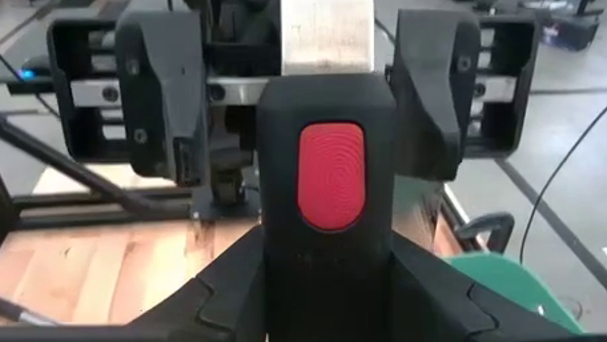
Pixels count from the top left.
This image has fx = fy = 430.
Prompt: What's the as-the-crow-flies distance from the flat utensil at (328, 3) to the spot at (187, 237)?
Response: Somewhere around 25.6in.

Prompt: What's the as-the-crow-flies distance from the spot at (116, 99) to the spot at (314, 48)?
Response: Somewhere around 4.4in.

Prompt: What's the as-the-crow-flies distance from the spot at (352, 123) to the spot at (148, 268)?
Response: Somewhere around 24.5in.

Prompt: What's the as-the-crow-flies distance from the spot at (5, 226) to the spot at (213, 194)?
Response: Somewhere around 13.2in.

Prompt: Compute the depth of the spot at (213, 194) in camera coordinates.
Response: I'd say 28.7in.

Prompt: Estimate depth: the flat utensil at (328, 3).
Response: The flat utensil at (328, 3) sits about 3.1in away.

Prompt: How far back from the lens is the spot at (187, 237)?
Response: Around 27.0in.

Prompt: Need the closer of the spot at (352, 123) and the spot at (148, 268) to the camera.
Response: The spot at (352, 123), it seems.

